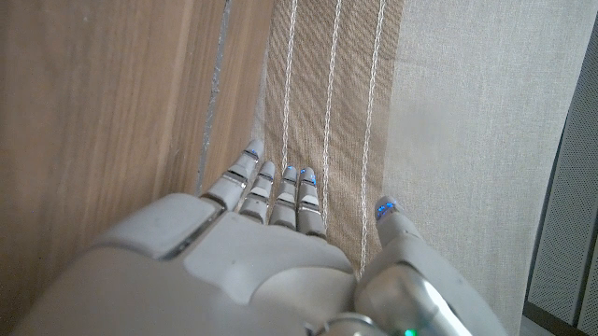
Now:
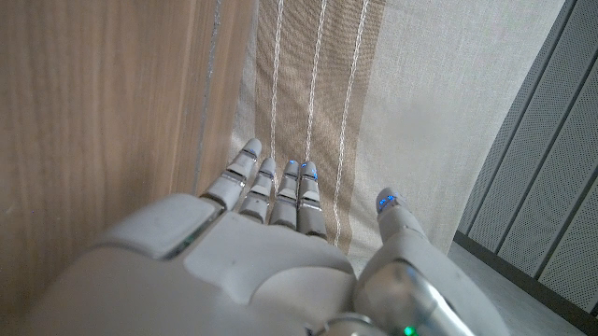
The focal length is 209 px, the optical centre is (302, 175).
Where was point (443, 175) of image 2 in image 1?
[491, 233]
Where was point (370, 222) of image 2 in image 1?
hidden
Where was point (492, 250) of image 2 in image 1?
[569, 322]
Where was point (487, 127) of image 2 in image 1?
[534, 173]
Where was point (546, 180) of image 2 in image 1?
out of view
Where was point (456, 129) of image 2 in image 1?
[496, 178]
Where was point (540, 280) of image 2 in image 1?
out of view
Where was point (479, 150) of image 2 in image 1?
[530, 201]
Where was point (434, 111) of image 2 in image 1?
[467, 160]
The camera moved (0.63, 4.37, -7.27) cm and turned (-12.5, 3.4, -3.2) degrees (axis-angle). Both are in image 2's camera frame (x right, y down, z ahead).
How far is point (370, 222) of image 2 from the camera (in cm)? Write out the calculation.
In image 1: hidden, so can't triangulate
Estimated depth: about 72.3 cm
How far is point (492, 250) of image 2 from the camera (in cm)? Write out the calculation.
In image 1: (569, 322)
Lens distortion: small, but non-square pixels can throw off triangulation
Estimated depth: about 119.7 cm
